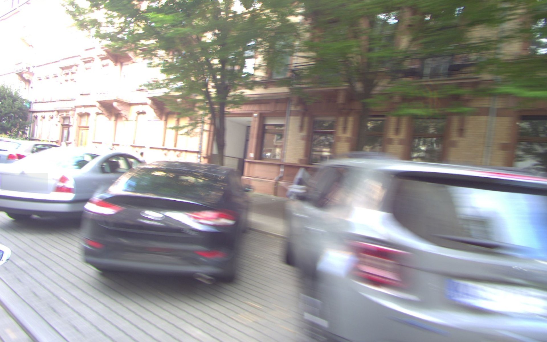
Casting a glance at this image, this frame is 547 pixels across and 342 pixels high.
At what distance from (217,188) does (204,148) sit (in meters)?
13.1

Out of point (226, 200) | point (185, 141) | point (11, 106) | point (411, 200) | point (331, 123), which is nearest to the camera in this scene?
point (411, 200)

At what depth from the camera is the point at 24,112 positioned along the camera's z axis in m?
28.0

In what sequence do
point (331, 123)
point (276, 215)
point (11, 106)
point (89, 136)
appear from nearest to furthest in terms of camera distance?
point (276, 215), point (331, 123), point (89, 136), point (11, 106)

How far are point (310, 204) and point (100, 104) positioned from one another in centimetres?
2217

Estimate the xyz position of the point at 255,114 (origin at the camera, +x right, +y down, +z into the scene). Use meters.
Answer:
(-0.97, -3.08, 13.96)

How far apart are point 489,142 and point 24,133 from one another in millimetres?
37223

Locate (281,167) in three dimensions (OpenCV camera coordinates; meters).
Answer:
(0.31, -0.51, 13.03)

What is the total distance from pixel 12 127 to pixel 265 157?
27.2 meters

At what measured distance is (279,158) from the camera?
16169 millimetres

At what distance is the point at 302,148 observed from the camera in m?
12.3

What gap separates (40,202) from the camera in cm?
443

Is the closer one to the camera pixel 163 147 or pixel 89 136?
pixel 163 147

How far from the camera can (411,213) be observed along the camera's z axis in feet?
5.09

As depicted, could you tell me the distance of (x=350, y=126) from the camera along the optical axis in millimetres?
11266

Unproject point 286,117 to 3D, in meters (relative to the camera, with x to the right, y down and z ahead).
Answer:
(0.54, -2.79, 13.32)

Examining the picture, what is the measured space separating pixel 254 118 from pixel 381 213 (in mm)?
12810

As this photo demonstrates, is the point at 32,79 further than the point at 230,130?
Yes

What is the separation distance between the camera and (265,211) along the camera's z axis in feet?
29.4

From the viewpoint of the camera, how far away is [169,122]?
57.7 feet

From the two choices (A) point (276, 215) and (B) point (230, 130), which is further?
(B) point (230, 130)

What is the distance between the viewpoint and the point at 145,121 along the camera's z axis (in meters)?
19.1

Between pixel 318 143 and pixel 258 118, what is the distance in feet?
17.6
